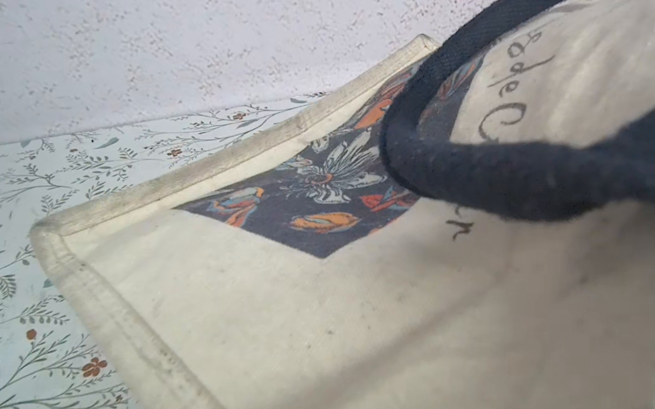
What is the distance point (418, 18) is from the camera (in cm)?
56.9

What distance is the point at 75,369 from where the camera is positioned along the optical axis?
289 mm

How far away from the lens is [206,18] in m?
0.54

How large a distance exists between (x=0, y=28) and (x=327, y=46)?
37.3 centimetres

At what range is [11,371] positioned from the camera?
0.965 ft

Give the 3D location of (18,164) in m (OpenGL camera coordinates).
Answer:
(-0.339, 0.041, -0.498)

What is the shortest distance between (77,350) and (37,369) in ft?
0.08

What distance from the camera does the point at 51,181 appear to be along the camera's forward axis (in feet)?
1.53

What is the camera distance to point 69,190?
1.472 feet

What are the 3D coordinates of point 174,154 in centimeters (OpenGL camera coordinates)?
(-16.7, 5.2, -48.5)

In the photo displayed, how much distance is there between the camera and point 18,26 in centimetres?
51.2

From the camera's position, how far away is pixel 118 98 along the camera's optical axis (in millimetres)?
572

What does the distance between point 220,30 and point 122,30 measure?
0.369 ft

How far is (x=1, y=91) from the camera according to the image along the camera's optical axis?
547 mm

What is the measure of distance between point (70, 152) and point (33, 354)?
27.0 cm

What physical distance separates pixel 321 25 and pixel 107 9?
25.0 centimetres

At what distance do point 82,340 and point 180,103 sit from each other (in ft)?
1.16

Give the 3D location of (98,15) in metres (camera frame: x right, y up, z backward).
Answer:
(-0.263, 0.206, -0.517)
